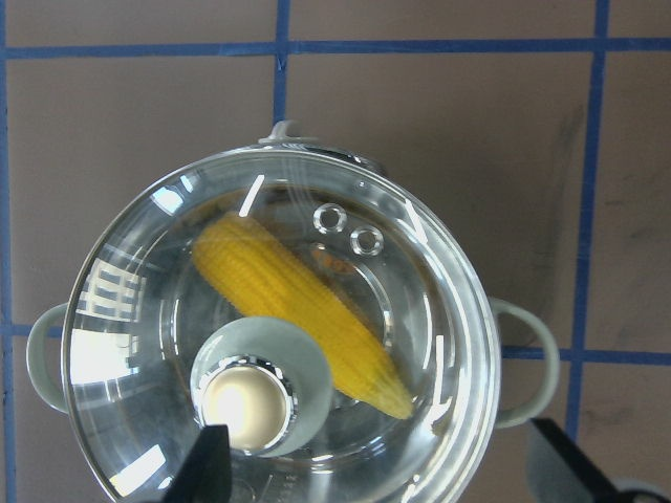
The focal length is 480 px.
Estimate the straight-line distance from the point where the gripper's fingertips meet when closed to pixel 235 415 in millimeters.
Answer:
72

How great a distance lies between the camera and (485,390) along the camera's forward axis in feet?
0.851

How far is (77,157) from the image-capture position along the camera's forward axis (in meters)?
0.408

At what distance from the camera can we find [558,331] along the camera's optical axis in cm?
38.1

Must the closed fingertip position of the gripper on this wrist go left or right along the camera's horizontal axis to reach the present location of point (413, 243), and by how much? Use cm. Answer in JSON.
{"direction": "right", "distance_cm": 2.8}

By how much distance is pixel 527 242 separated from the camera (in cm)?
37.8

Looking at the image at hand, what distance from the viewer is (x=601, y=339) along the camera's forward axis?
37.8 centimetres

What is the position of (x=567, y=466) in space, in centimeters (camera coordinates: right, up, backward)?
(5.5, -5.3, -11.7)

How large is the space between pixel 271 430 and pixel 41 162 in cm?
34.3

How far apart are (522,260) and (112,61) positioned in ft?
1.215

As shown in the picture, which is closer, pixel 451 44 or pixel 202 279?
pixel 202 279

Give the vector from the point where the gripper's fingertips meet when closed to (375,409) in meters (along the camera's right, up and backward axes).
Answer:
(0.012, -0.048, -0.164)

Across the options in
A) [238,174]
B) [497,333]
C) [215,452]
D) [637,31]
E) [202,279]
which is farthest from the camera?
[637,31]

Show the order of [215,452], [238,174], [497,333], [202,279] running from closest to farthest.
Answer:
1. [215,452]
2. [497,333]
3. [238,174]
4. [202,279]

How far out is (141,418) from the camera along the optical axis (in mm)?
299

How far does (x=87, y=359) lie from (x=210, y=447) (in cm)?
18.9

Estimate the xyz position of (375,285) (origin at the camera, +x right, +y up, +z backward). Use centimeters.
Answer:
(2.4, -2.6, -33.6)

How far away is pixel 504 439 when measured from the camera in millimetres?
391

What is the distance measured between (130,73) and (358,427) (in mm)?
331

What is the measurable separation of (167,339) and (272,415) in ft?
0.495

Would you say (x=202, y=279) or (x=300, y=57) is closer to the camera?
(x=202, y=279)

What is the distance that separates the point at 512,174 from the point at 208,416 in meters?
0.285

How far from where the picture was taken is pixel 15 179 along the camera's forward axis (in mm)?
415

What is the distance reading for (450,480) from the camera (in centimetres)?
26.1

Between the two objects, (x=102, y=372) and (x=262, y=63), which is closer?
(x=102, y=372)

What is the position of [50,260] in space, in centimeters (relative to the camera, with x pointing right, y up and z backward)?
(-25.2, -1.1, -41.8)

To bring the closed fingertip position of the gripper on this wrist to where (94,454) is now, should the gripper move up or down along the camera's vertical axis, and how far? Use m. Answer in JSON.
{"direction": "down", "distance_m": 0.057}
